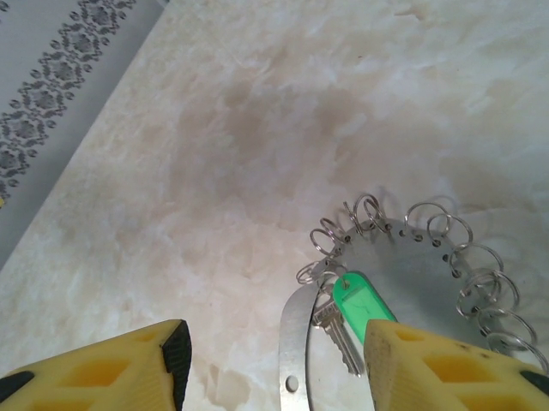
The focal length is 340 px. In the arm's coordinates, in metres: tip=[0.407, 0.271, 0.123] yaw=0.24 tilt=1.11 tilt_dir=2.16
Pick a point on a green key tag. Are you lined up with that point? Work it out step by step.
Green key tag: at (357, 299)
Going straight down, the gripper lands at: (397, 369)
Offset right in the picture ≈ -0.014 m
Offset up in the picture ≈ 0.038 m
Picture right, in the arm's axes = (cos(yaw), sin(yaw)) = (cos(0.24), sin(0.24)) = (0.971, 0.238)
Picture up, in the arm's axes = (-sin(yaw), cos(yaw)) = (-0.238, 0.971)
Move = offset right × picture right + offset up × picture up = -0.014 × (0.971, 0.238) + 0.038 × (-0.238, 0.971) = (-0.023, 0.034) m
Target = tip + move = (0.407, 0.271) + (-0.023, 0.034) = (0.384, 0.305) m
Distance to move = √((-0.023)² + 0.034²) = 0.041 m
Lined up (within 0.02 m)? 0.041 ≥ 0.02, so no
